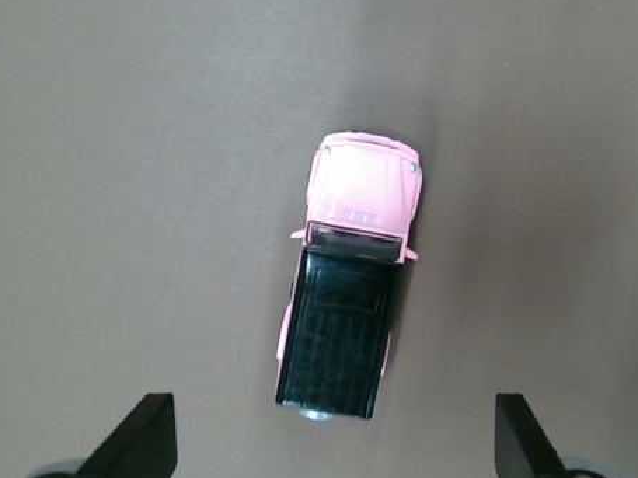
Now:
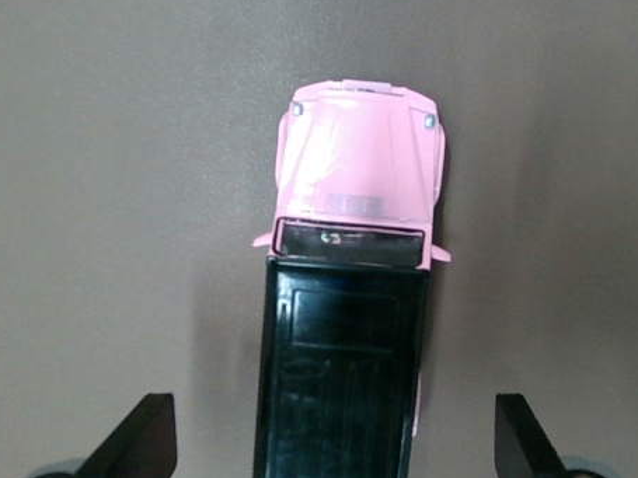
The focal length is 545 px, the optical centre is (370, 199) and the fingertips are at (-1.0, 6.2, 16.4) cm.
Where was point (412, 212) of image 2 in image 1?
[396, 225]
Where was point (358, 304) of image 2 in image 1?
[356, 280]
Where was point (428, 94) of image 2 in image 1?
[413, 146]
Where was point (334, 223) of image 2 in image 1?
[344, 228]
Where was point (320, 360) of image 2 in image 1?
[329, 313]
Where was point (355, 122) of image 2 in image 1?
[364, 163]
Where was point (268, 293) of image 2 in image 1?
[300, 268]
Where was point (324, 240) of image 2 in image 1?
[337, 238]
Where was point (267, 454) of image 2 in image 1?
[288, 370]
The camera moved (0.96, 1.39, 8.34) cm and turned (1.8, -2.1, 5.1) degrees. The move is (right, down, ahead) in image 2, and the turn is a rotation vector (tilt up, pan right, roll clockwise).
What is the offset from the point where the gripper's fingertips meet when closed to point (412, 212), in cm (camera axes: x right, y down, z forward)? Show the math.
Match in image 1: (396, 225)
Lens distortion: small
With the camera's turn undone = (396, 225) rotated by (-1.8, 2.1, -5.1) degrees = (419, 239)
Shift in y = 239 - 212 = 27 px
Pixels from centre = 239 - 199 = 40 px
Depth = (focal length × move down - pixels from centre × move ahead) / shift = (545 × 1.39 - 40 × 8.34) / 27 = (757.55 - 333.6) / 27 = 423.95 / 27 = 15.7 cm
Right of the camera = (x - centre x) × depth / focal length = (412 - 370) × 15.7 / 545 = 1.2 cm
Down from the camera = (y - centre y) × depth / focal length = (212 - 199) × 15.7 / 545 = 0.4 cm
From the fingertips = (right, down, depth) - fingertips = (1.2, 0.4, 15.7) - (-1.0, 6.2, 16.4) = (2.2, -5.8, -0.7) cm
Would the fingertips close on that exact spot? no
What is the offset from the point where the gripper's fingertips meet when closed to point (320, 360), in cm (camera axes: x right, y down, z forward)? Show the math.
Match in image 1: (329, 313)
Lens distortion: small
With the camera's turn undone = (329, 313) rotated by (-1.8, 2.1, -5.1) degrees = (360, 333)
Shift in x = 360 - 320 = 40 px
Pixels from centre = 360 - 370 = -10 px
Depth = (focal length × move right - pixels from centre × move ahead) / shift = (545 × 0.96 - (-10) × 8.34) / 40 = (523.2 - (-83.4)) / 40 = 606.6 / 40 = 15.2 cm
Right of the camera = (x - centre x) × depth / focal length = (320 - 370) × 15.2 / 545 = -1.4 cm
Down from the camera = (y - centre y) × depth / focal length = (360 - 199) × 15.2 / 545 = 4.5 cm
From the fingertips = (right, down, depth) - fingertips = (-1.4, 4.5, 15.2) - (-1.0, 6.2, 16.4) = (-0.4, -1.7, -1.2) cm
Would the fingertips close on that exact spot? no
